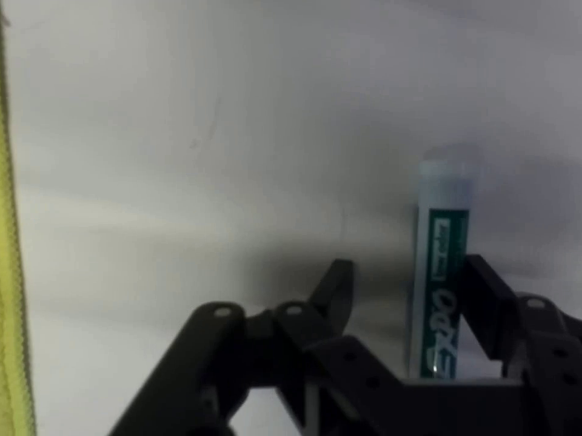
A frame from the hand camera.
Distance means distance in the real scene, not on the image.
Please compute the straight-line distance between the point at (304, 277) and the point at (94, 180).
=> 81 millimeters
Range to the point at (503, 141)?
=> 166 millimeters
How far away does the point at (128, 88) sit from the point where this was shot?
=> 156 millimeters
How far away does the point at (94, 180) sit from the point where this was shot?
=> 159 millimeters
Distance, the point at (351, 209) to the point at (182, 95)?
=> 73 millimeters
